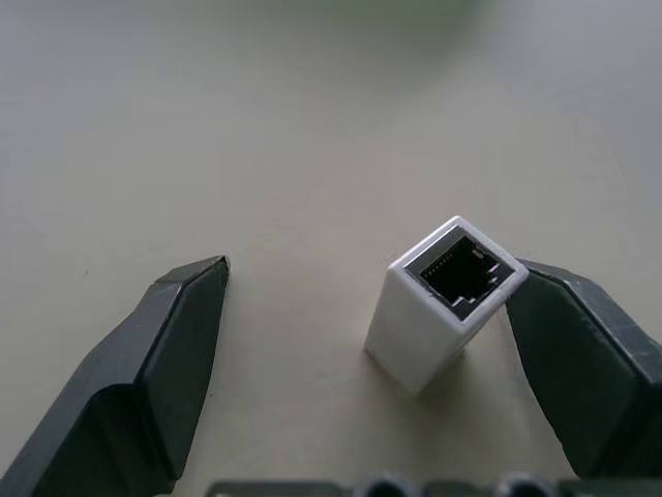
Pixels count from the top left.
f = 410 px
> I need the actual distance from pixel (293,462) to the white coupler at (439,300), not the on-screen one. (Unit: mm)
46 mm
> what is distance of the white coupler at (439,300) to the camera
(Unit: mm)
74 mm
> Could you check if pixel (419,430) is closer to the camera than 44 mm?
nope
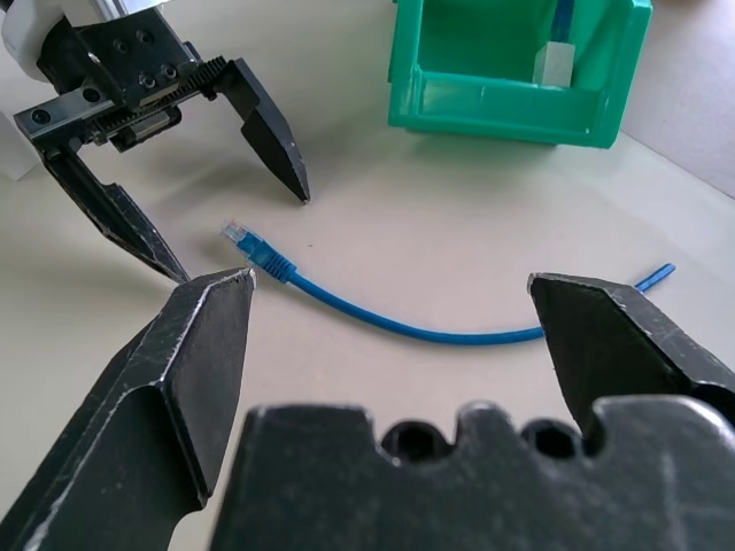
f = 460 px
> I need the actual distance from pixel (87,46) to the bin at (504,103), not the on-screen one. (Unit: mm)
186 mm
> what is distance of pixel (324,179) to the camera
(Unit: mm)
252 mm
> Could you check if pixel (708,172) is closer to the camera than 110 mm?
nope
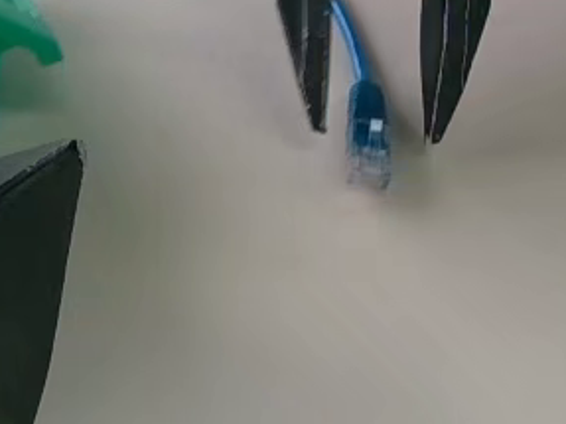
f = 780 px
> I need the actual distance from pixel (397,221) to pixel (324,22), not the on-screen one. (Unit: mm)
60 mm
> what is distance of pixel (58,292) to the camera
(Unit: mm)
96 mm
> Could you check if pixel (324,22) is closer to the camera than 450 mm?
yep
